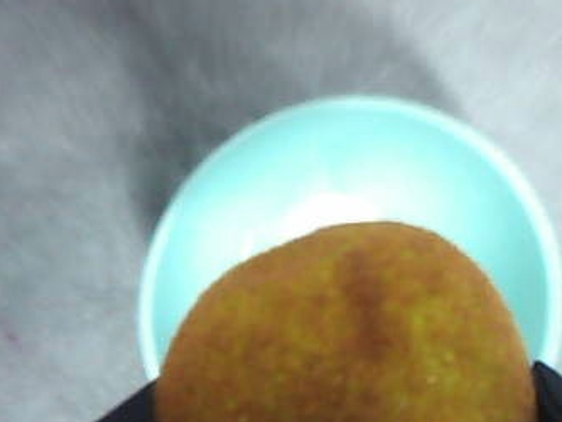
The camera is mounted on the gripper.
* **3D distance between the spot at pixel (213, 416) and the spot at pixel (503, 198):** 0.15 metres.
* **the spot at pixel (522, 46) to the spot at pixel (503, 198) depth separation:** 0.05 metres.
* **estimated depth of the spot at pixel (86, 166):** 0.27 metres.
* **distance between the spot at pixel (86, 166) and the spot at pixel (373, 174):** 0.10 metres.
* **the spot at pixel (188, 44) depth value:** 0.26 metres.
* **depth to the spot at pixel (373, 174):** 0.26 metres.
